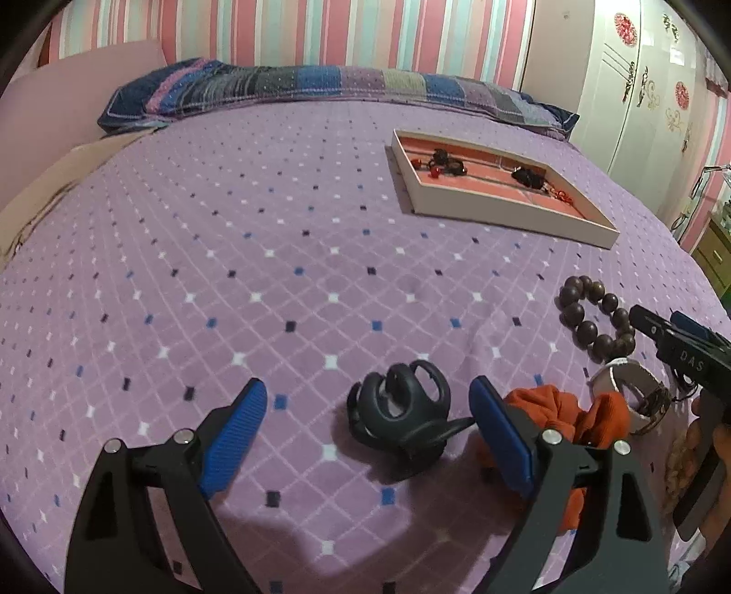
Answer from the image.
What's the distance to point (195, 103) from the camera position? Around 75.1 centimeters
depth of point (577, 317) Around 18.1 centimeters
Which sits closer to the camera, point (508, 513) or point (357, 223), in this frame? Point (508, 513)
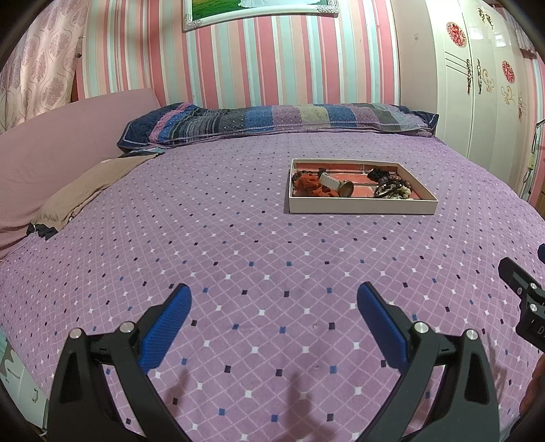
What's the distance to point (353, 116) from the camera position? Around 108.1 centimeters
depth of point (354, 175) Around 54.7 centimeters
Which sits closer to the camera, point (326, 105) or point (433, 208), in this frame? Point (433, 208)
